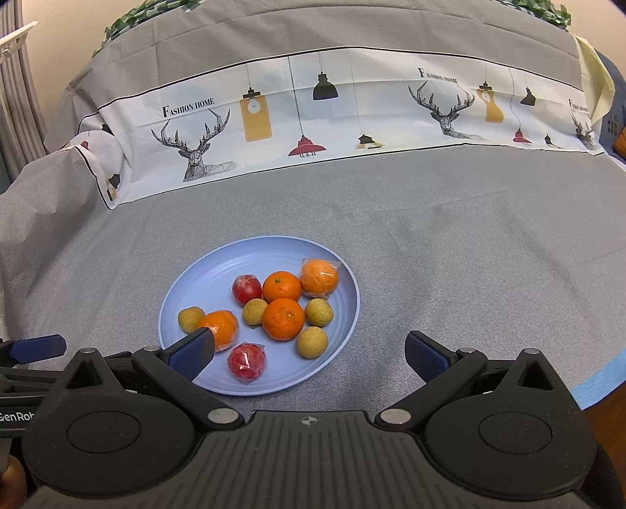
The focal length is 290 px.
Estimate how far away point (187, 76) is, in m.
0.548
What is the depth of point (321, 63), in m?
0.558
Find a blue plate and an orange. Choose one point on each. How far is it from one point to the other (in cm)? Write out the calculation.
Blue plate: at (205, 283), depth: about 32.4 cm
Orange: at (283, 315), depth: about 25.1 cm
Difference across the image: about 10.0 cm
Depth difference = 32.4 - 25.1 = 7.3 cm
Total distance = sqrt(difference across the image^2 + depth difference^2) = sqrt(10.0^2 + 7.3^2) = 12.4 cm
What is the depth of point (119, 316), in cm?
30.3
